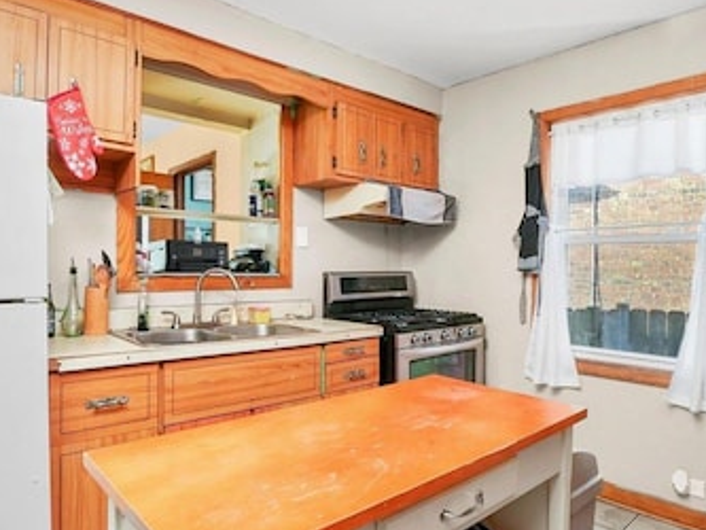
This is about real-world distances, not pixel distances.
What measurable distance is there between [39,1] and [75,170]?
71 cm

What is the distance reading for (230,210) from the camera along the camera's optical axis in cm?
304

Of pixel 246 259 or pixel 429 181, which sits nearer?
pixel 246 259

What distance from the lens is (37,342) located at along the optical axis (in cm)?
152

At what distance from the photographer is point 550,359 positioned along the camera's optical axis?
302 centimetres

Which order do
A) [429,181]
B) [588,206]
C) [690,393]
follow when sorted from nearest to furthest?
[690,393] < [588,206] < [429,181]

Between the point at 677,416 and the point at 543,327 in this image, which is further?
the point at 543,327

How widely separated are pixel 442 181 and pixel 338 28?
1.38 meters

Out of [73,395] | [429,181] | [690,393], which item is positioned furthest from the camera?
[429,181]

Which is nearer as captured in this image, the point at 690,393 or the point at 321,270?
the point at 690,393

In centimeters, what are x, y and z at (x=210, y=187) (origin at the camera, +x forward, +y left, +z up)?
(297, 85, 46)

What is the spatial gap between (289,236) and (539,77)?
1.91 meters

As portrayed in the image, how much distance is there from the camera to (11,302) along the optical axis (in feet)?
4.86

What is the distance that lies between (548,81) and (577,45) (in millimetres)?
249

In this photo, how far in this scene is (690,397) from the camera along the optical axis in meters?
2.51

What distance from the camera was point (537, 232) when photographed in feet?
10.1

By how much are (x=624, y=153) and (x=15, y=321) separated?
2.98 m

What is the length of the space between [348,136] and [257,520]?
8.86 ft

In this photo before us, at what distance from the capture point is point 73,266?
2337 mm

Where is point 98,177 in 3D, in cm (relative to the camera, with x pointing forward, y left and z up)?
(243, 126, 43)

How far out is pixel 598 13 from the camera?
2660 mm

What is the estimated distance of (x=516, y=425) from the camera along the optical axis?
1.20 m

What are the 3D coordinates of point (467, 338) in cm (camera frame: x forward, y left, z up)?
(325, -75, -49)
